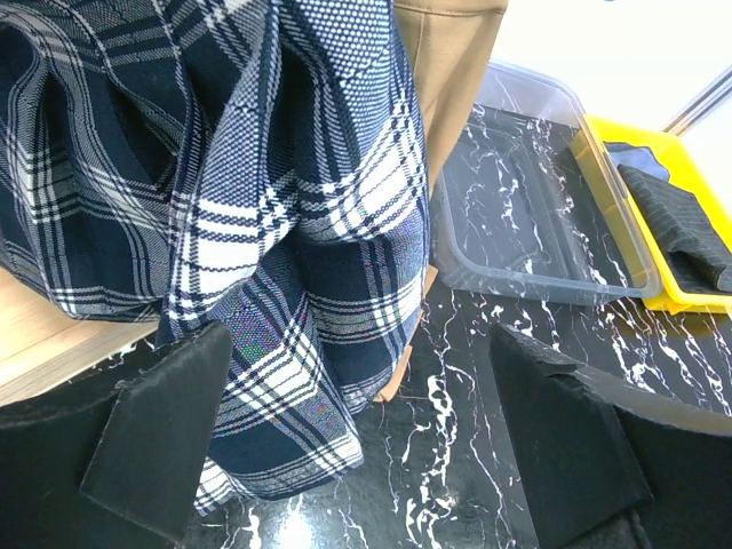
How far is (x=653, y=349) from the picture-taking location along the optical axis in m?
0.62

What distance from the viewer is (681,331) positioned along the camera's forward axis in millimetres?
660

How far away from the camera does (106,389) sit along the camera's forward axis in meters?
0.09

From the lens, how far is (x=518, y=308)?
1.885ft

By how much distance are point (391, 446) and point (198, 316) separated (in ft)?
1.10

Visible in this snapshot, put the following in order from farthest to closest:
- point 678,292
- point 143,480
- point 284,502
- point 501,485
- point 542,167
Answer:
point 542,167
point 678,292
point 501,485
point 284,502
point 143,480

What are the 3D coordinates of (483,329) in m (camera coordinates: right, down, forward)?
(0.139, 0.062, 0.538)

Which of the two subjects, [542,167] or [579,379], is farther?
[542,167]

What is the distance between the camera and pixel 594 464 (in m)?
0.09

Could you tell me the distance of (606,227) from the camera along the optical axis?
0.73m

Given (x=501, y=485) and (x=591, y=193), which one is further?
(x=591, y=193)

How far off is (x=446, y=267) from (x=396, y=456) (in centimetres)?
21.0

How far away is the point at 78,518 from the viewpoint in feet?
0.24

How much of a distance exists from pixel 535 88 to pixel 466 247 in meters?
0.36

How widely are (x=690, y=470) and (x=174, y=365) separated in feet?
0.33

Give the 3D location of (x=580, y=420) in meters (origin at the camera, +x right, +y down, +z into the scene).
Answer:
(0.043, 0.029, 0.090)

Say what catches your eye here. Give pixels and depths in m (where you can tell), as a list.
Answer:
- worktop (458, 379): 0.492 m
- plaid shirt (287, 229)

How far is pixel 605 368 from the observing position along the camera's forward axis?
572 mm
